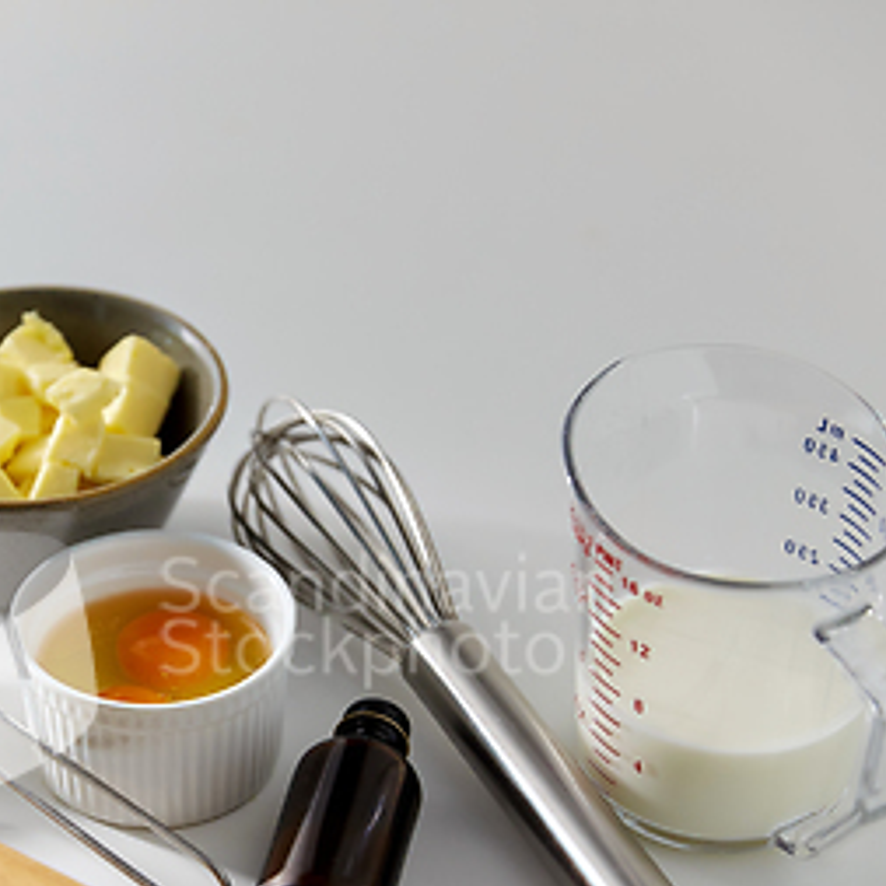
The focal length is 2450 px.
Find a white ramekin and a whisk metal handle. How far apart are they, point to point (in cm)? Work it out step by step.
White ramekin: pixel (155, 733), depth ≈ 72.0 cm
Whisk metal handle: pixel (565, 817), depth ≈ 70.8 cm
Gap in the image plane ≈ 12.0 cm
Depth gap = 72.0 - 70.8 = 1.2 cm
Distance = sqrt(gap in the image plane^2 + depth gap^2) = sqrt(12.0^2 + 1.2^2) = 12.1 cm
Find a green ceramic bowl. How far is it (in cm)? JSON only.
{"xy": [29, 523], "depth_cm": 78.5}
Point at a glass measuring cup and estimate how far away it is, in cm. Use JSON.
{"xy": [740, 600], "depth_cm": 69.6}
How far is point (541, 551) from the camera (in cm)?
85.4
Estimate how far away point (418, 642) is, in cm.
75.7
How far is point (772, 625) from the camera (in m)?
0.695
